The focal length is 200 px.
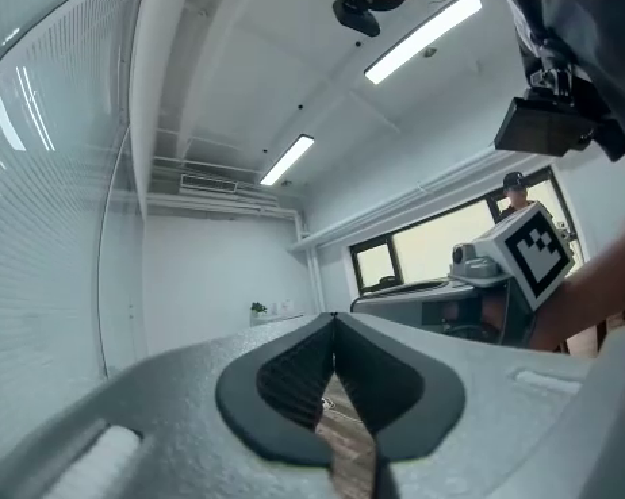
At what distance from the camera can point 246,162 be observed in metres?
3.29

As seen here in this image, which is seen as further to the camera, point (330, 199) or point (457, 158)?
point (330, 199)

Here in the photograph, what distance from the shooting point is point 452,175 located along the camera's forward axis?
211.1cm

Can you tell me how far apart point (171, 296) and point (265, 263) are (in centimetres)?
177.4

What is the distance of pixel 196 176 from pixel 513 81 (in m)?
4.70

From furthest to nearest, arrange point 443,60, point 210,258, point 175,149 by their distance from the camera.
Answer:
point 210,258, point 175,149, point 443,60

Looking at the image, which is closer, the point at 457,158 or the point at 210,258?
the point at 457,158

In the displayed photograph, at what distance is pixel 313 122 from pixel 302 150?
49.2 centimetres

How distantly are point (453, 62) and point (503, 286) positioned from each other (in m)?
3.21

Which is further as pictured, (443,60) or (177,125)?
(177,125)

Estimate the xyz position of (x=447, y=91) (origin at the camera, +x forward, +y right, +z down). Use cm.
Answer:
(198.3, 190.4, -224.3)

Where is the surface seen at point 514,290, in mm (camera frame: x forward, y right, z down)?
(99, 133, 34)

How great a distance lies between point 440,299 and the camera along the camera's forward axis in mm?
132

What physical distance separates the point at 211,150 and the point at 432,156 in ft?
10.96

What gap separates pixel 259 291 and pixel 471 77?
496.0cm

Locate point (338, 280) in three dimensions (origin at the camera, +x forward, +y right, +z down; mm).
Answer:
(4079, 518, 631)

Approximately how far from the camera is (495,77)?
4.751 feet

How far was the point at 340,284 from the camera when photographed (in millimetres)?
4054

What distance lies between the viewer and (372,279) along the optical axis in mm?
3738

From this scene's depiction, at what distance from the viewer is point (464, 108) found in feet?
6.19

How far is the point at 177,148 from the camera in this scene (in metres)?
2.45

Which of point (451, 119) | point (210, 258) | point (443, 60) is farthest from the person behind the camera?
point (210, 258)

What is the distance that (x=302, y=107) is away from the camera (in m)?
2.33
